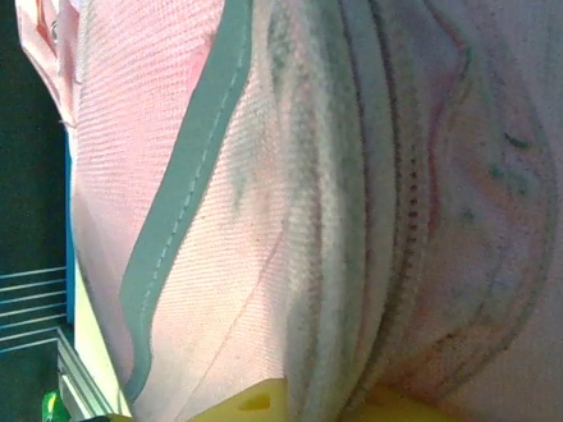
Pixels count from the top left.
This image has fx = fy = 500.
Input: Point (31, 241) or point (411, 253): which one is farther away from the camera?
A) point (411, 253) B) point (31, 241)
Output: B
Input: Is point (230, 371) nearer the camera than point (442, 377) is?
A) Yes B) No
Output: B
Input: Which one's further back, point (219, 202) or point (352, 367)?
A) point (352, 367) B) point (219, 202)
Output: B
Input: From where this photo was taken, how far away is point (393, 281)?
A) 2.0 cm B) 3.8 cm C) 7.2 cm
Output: C
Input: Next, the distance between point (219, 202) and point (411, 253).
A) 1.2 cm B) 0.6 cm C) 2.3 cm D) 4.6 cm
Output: D
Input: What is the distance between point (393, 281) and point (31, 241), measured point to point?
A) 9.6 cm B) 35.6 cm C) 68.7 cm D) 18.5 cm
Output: C
